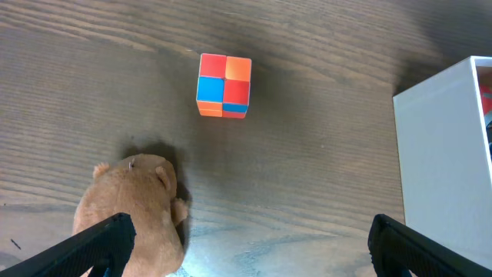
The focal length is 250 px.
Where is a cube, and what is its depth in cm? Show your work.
Position in the image: (224, 75)
Edge pixels: (221, 116), (227, 56)
Apparent size = sqrt((227 - 221)^2 + (116 - 56)^2) = 60 px
Physical size: about 6.3 cm
Distance = focal length * physical size / apparent size = 250 * 6.3 / 60 = 26.2 cm
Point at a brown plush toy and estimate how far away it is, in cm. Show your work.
Position in the image: (132, 189)
Edge pixels: (77, 209), (182, 220)
Apparent size = sqrt((182 - 77)^2 + (220 - 209)^2) = 106 px
Physical size: about 8.7 cm
Distance = focal length * physical size / apparent size = 250 * 8.7 / 106 = 20.5 cm
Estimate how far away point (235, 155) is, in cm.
27.8
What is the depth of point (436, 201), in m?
0.24
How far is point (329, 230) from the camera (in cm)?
27.4
